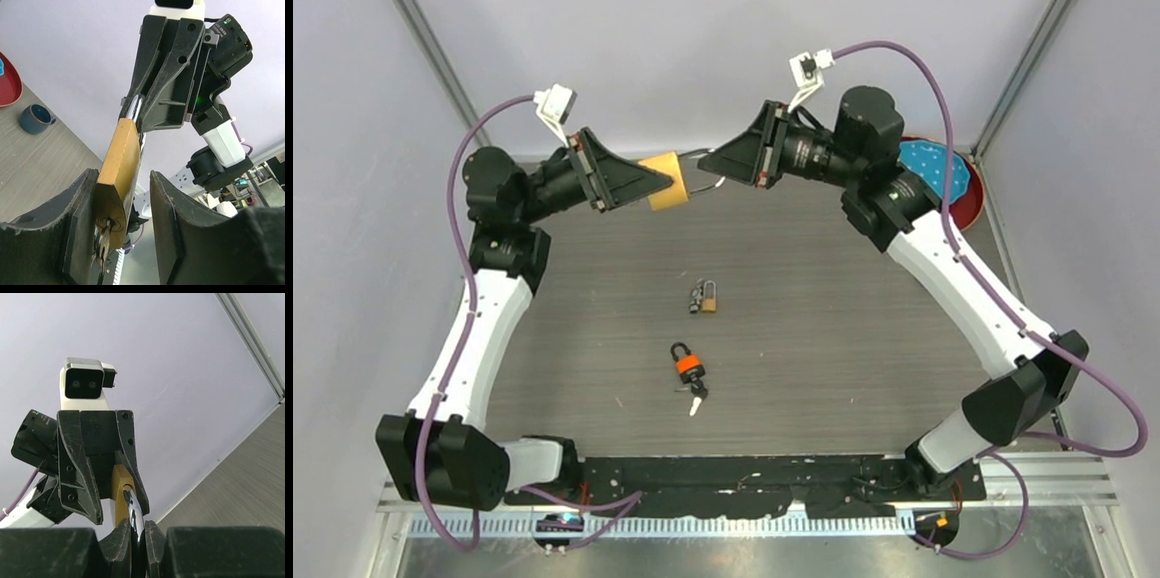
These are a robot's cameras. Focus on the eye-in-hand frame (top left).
1. Would you say the small dark cup @ x=34, y=117 is wider than 2 inches? Yes or no?
yes
2. Which has more distance from the camera: the small dark cup @ x=34, y=117 or the key @ x=101, y=237?
small dark cup
